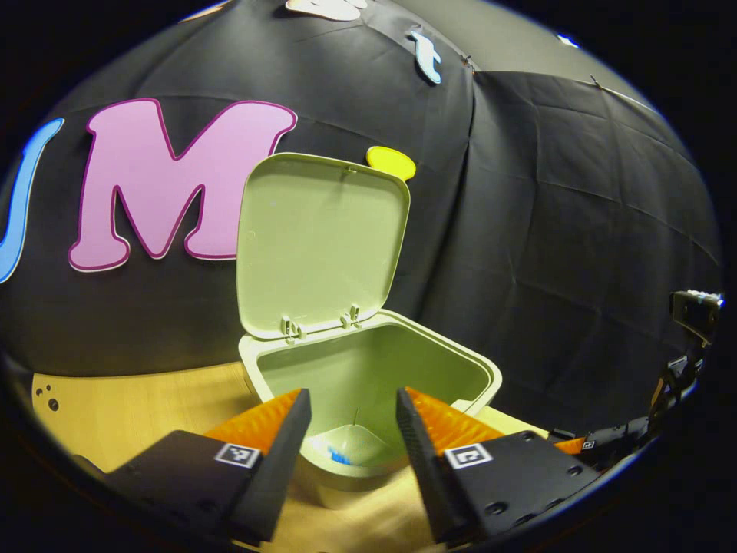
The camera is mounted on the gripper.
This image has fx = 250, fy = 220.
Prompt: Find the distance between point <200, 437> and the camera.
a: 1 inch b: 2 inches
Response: b

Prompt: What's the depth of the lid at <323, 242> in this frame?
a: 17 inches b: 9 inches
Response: b

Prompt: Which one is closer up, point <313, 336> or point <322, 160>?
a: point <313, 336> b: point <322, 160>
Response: b

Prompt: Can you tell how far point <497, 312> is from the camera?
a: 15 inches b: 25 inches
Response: b

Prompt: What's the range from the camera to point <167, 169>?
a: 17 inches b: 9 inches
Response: b

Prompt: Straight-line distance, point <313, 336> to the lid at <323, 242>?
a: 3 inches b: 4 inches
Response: b

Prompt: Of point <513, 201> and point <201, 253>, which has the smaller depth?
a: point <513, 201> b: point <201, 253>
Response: b

